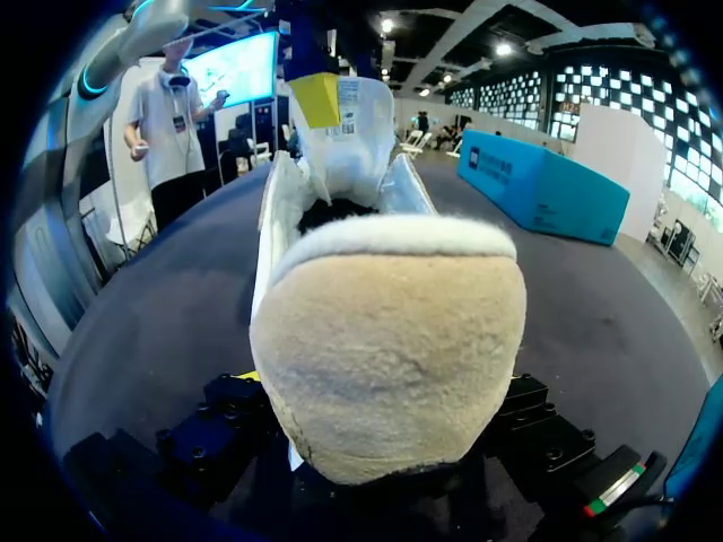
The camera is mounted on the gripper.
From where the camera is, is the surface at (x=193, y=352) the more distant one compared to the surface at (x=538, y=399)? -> Yes.
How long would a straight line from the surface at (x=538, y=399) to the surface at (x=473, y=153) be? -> 0.588 metres.
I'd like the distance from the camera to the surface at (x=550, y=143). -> 4.421 metres.
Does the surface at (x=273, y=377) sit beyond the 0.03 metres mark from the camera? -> Yes.
